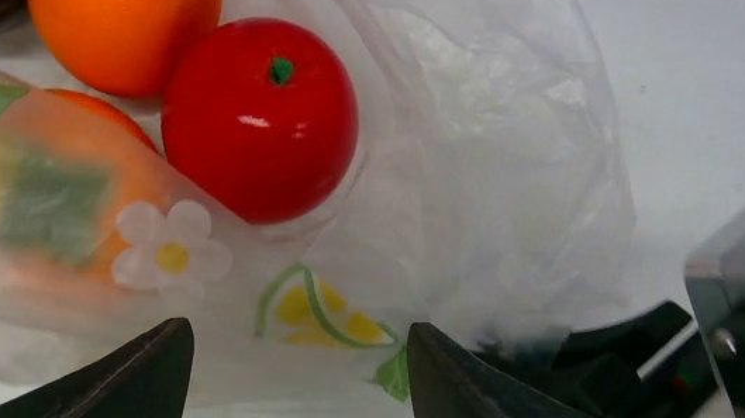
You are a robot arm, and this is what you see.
The direct distance between the plastic bag @ (480,217) and the red fruit @ (261,118) works out to 141 millimeters.
The red fruit @ (261,118) is roughly 74 millimeters across.
The estimated depth of the plastic bag @ (480,217) from the camera is 284 millimeters.
